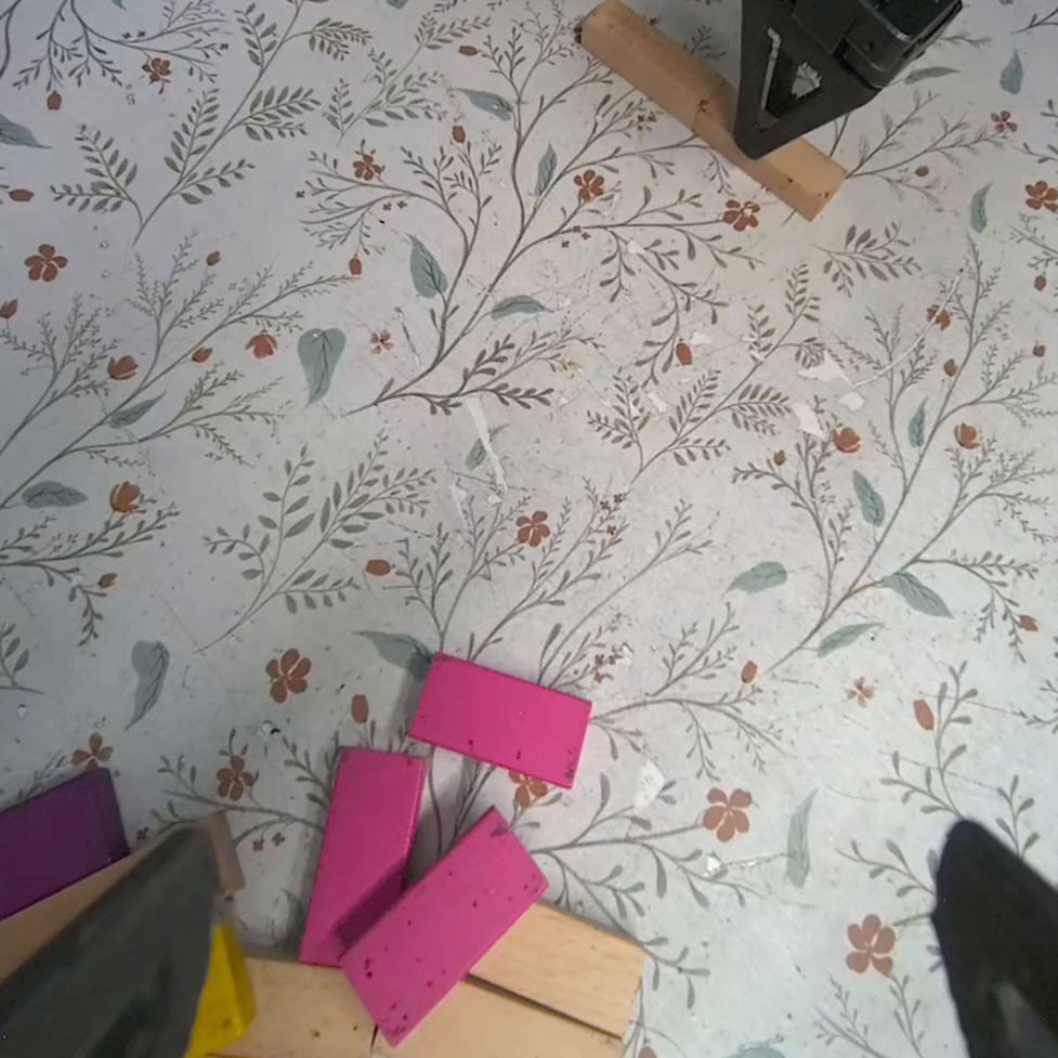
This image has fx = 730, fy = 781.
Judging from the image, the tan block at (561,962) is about 5 cm long.
